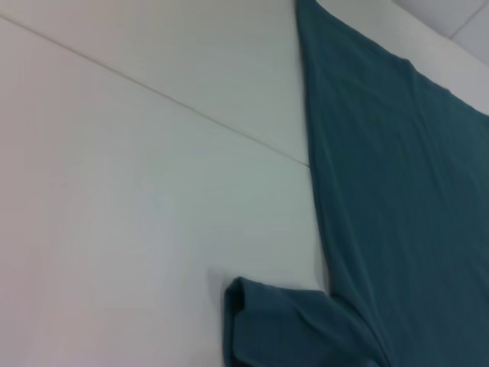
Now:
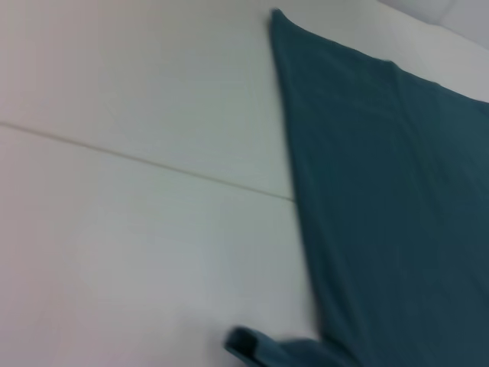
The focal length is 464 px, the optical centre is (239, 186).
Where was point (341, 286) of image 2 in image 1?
[350, 252]
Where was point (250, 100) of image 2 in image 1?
[274, 65]
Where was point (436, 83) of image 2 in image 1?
[448, 90]
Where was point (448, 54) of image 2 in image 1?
[460, 68]
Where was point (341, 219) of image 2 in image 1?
[354, 192]
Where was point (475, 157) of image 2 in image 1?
[479, 164]
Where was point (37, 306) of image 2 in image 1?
[53, 208]
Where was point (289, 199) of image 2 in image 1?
[304, 163]
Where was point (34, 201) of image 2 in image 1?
[57, 109]
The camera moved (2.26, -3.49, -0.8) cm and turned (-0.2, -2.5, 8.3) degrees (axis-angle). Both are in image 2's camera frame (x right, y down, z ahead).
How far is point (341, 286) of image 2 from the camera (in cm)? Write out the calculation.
Same point in image 1: (350, 252)
Lens distortion: small
With the camera's turn undone = (350, 252) rotated by (0.2, 2.5, -8.3) degrees = (380, 233)
Disparity in y = 233 - 286 = -53 px
Pixels from centre = 233 - 186 = 47 px
Depth = (focal length × move down - pixels from centre × move ahead) / disparity = (464 × (-3.49) - 47 × (-0.8)) / (-53) = (-1619.36 - (-37.6)) / (-53) = -1581.76 / (-53) = 29.8 cm
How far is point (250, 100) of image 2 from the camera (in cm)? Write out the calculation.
Same point in image 1: (274, 65)
Lens distortion: small
With the camera's turn undone = (274, 65) rotated by (0.2, 2.5, -8.3) degrees = (276, 58)
Disparity in y = 58 - 100 = -42 px
Pixels from centre = 58 - 186 = -128 px
Depth = (focal length × move down - pixels from centre × move ahead) / disparity = (464 × (-3.49) - (-128) × (-0.8)) / (-42) = (-1619.36 - 102.4) / (-42) = -1721.76 / (-42) = 41.0 cm
